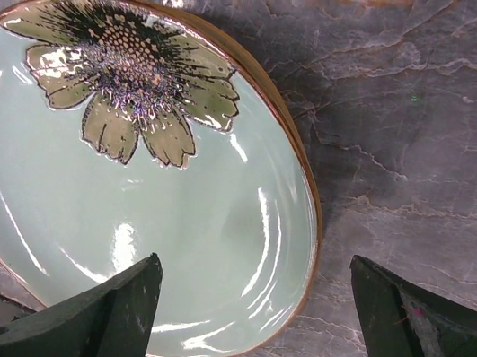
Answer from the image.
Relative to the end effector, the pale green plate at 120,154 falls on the left.
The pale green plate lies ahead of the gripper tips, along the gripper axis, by 57 millimetres.
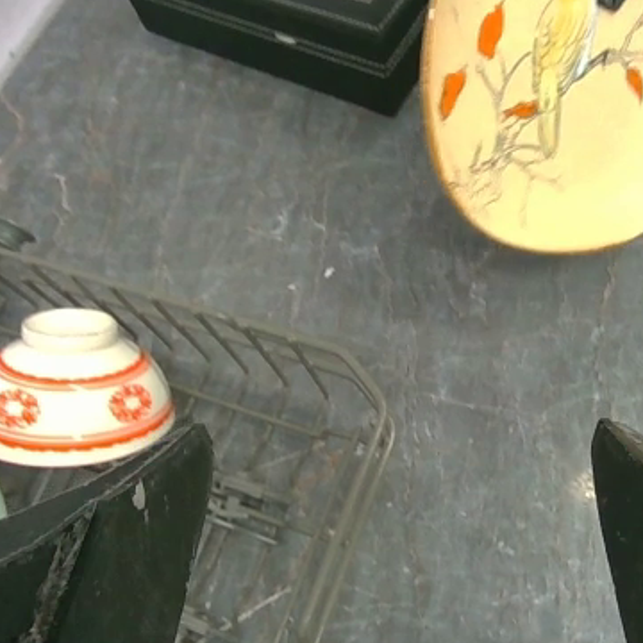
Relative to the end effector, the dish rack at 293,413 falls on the left.
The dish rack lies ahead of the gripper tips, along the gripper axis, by 178 millimetres.
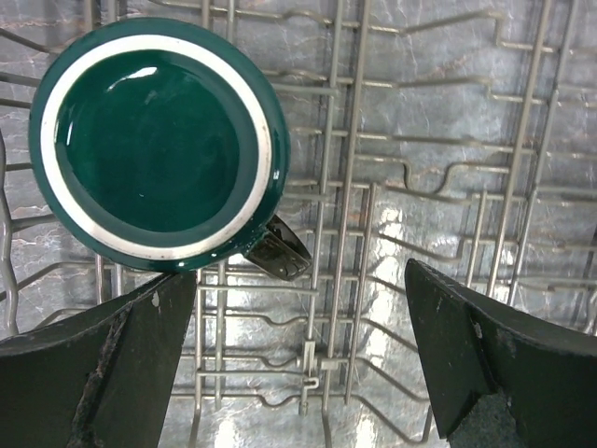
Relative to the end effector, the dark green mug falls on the left.
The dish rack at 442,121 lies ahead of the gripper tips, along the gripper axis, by 104 millimetres.
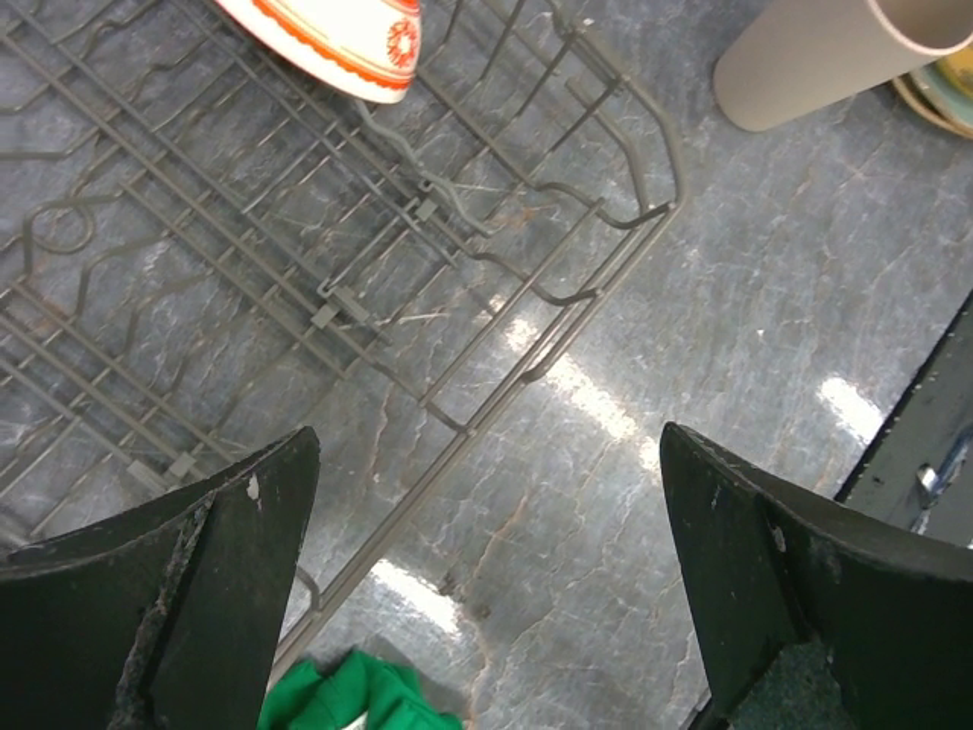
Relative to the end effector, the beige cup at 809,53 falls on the right.
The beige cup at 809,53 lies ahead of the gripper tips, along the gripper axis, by 256 millimetres.
